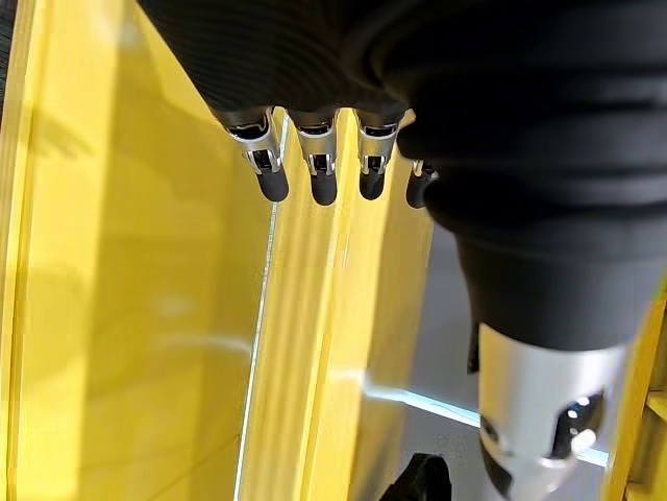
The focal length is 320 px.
Prompt: Camera distance of the point at [339, 288]?
Response: 19.9 cm.

Prompt: I need to know: is the point at [501, 363] over 10 cm from the camera?
Response: Nope.

Prompt: Depth-wise, which is further back, the point at [307, 222] or the point at [221, 48]?
Response: The point at [307, 222].

Prompt: For this image, determine the depth of the point at [247, 84].
Response: 8.4 cm.

